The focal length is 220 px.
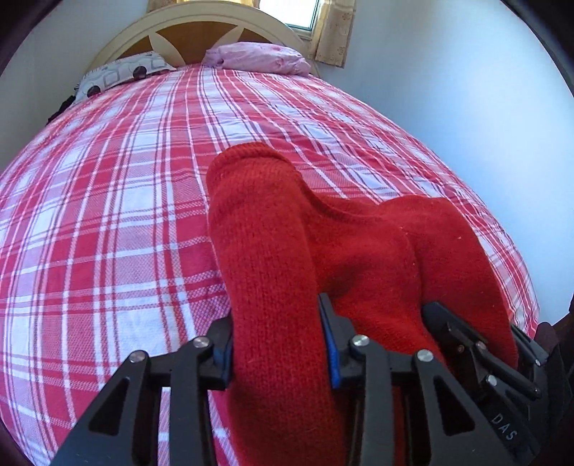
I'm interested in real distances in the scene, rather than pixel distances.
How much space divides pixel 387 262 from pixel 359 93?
6.844 ft

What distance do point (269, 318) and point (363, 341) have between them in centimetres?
3.7

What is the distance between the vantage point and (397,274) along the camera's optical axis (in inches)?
5.09

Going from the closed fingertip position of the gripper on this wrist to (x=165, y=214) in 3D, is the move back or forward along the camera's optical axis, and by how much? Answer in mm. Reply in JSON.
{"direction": "forward", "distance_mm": 48}

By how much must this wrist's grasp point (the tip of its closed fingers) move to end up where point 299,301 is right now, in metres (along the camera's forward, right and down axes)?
(-0.043, 0.008, -0.012)

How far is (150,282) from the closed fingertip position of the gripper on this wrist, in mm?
93

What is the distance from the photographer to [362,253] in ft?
0.449

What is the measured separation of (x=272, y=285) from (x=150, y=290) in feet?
0.326

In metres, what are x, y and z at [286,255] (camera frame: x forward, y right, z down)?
(0.097, 0.002, 0.004)

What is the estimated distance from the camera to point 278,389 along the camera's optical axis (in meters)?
0.068

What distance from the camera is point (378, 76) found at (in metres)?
1.319

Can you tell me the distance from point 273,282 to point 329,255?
0.060 metres

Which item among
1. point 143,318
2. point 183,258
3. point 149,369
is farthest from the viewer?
point 183,258

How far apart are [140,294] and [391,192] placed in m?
0.293

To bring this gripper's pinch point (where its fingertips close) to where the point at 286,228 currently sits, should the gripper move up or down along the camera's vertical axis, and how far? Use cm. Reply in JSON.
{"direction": "up", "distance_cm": 4.3}

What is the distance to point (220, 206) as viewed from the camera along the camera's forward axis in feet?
0.371

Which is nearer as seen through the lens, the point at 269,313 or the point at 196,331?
the point at 269,313

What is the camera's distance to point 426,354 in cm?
6.4

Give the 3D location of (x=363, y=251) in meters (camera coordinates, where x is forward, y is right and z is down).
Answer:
(0.138, 0.054, 0.004)

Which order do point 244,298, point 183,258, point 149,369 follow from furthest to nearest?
1. point 183,258
2. point 244,298
3. point 149,369

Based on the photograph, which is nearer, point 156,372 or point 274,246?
point 156,372

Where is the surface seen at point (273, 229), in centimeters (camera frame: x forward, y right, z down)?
(10.2, -0.3, -0.7)

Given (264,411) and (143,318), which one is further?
(143,318)

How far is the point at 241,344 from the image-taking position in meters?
0.077

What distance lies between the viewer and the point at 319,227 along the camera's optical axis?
0.150 m

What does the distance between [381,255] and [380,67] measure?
202.5 cm

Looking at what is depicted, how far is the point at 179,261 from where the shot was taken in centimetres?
15.1
